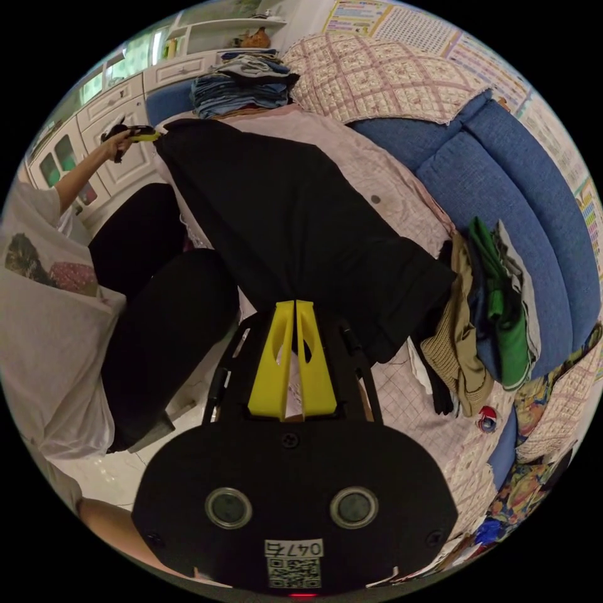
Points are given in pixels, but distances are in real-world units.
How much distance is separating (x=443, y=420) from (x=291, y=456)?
1.503ft

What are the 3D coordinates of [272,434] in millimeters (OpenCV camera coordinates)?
(-10, 40, 47)

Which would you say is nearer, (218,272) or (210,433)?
(210,433)

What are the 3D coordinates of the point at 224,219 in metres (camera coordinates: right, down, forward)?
(-0.150, -0.163, 0.289)

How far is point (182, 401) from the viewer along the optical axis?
642 mm

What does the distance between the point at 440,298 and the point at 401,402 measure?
208 mm

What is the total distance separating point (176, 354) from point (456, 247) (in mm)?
729

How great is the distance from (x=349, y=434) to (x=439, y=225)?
0.685 metres

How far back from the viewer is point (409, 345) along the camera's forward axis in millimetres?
303

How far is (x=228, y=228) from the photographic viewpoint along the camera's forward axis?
291mm

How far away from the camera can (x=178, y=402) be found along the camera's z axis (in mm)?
624

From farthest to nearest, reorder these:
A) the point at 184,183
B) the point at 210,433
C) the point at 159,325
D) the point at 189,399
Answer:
1. the point at 189,399
2. the point at 184,183
3. the point at 159,325
4. the point at 210,433

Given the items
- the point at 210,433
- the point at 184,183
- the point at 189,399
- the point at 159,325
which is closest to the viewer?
the point at 210,433

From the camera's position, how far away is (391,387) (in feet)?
0.930

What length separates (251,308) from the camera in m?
0.304

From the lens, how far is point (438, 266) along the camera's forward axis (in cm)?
25.7

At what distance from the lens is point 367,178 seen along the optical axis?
44.6 cm

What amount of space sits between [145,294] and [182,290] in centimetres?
7.2

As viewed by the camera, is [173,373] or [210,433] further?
[173,373]

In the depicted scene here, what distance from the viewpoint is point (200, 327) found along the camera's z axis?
0.281 metres

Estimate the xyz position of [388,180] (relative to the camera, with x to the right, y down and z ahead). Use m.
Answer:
(0.287, -0.429, 0.470)

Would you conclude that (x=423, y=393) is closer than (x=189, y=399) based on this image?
Yes

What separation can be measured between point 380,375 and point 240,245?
339 millimetres
